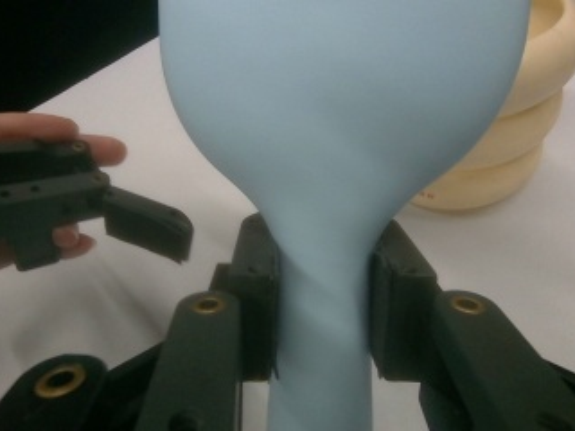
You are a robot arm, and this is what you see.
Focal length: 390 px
> In three-dimensional space, how far apart are the cream duck toy at (520, 117) and the spot at pixel (318, 268)?
~158 mm
> quick q: the spot at pixel (318, 268) under 50 mm from the cam? (Y/N)
N
> Say whether the spot at pixel (180, 198) sits closer to the lens than the cream duck toy at (520, 117) does. (Y/N)
N
> Of the spot at pixel (17, 219) and the spot at pixel (342, 259), which lies nearer to the camera?
The spot at pixel (342, 259) is closer.
> Say the depth of the spot at pixel (230, 279).
76 mm or so.
> Next: depth of the spot at pixel (70, 309) minus depth of the spot at pixel (371, 277).
Close to 154 mm.
> How far apart, point to point, are the spot at pixel (70, 309) and the spot at pixel (230, 279)?
Close to 212 mm.
